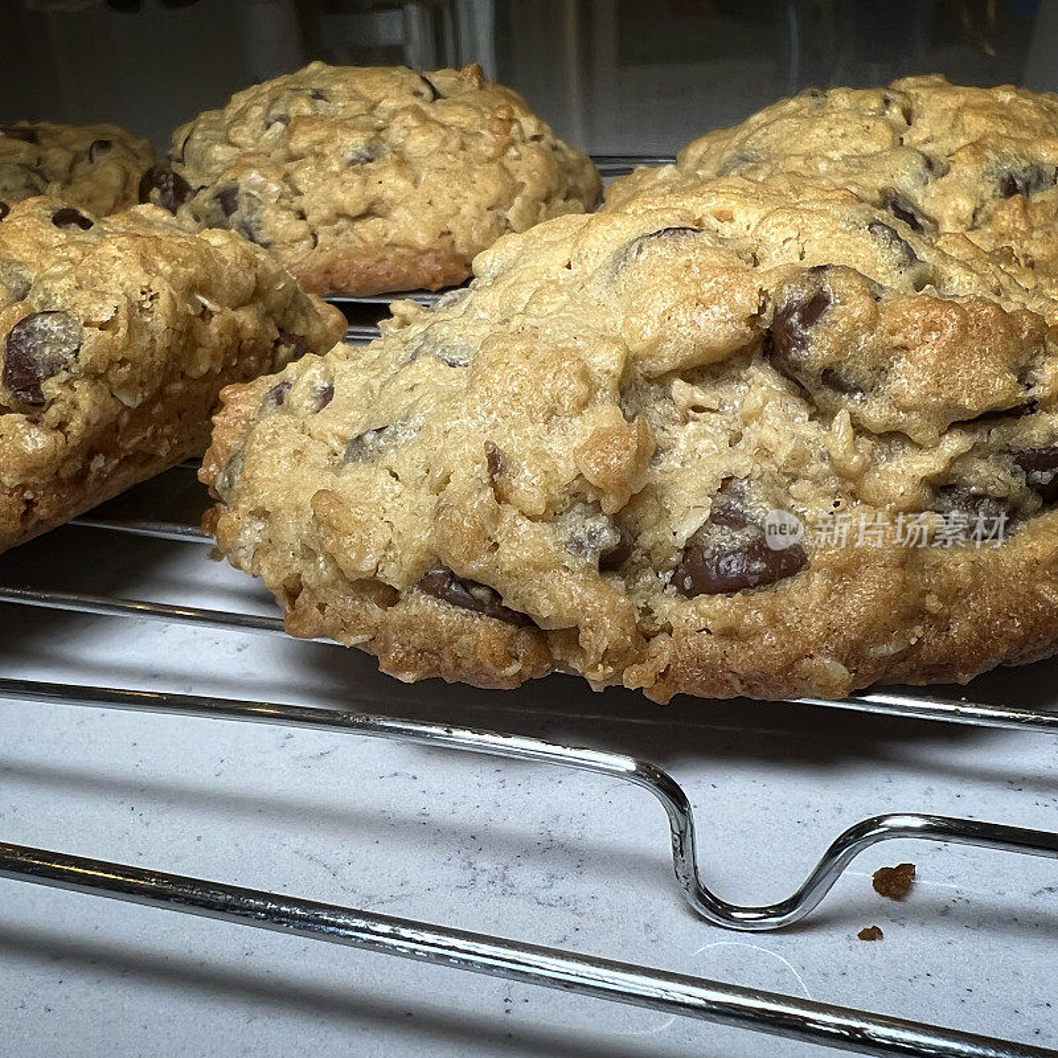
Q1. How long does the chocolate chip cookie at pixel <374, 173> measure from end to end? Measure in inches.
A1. 3.3in.

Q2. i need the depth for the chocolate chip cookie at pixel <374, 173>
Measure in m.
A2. 0.348m.

